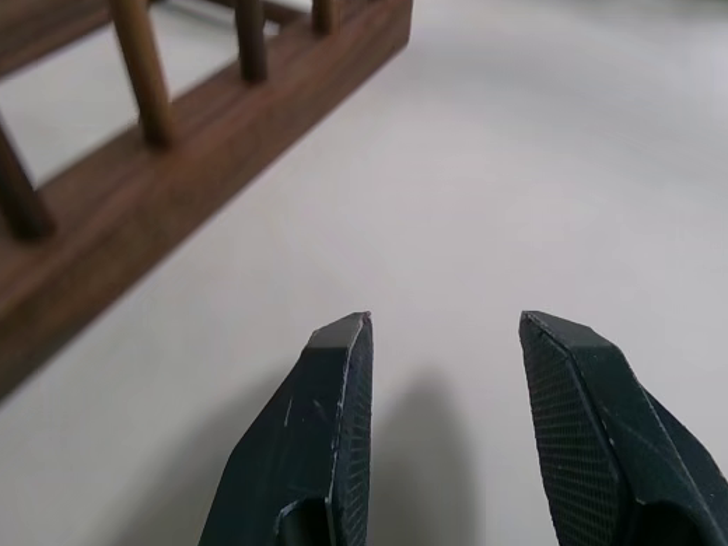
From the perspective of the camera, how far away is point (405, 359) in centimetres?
12.3

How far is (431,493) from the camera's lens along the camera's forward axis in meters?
0.103

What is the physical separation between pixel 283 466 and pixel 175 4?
233mm

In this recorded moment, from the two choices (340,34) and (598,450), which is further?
(340,34)

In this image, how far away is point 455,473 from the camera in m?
0.105

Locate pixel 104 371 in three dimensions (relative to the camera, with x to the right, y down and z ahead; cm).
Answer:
(-5.6, 2.1, 12.1)

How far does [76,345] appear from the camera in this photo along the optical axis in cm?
12.5

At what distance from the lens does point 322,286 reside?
140 mm

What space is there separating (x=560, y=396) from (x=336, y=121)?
138mm

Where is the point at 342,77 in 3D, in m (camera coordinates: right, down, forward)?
(-0.007, -0.068, 0.194)

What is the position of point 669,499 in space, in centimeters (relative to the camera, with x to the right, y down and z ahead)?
(3.2, 2.4, 5.5)

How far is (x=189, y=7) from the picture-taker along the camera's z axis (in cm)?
23.7

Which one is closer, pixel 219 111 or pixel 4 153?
pixel 4 153

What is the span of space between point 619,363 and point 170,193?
0.113 m

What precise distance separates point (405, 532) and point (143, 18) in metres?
0.122

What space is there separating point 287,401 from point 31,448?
2.72 inches

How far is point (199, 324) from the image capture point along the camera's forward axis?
5.14 inches

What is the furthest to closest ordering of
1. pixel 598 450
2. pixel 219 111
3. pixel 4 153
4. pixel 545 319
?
pixel 219 111 > pixel 4 153 > pixel 545 319 > pixel 598 450

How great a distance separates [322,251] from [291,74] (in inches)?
2.48

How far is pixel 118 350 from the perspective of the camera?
0.409ft

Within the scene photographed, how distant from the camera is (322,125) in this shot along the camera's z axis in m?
0.187

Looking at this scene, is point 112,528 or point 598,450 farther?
point 112,528

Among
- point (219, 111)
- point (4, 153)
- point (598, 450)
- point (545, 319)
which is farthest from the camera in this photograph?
point (219, 111)
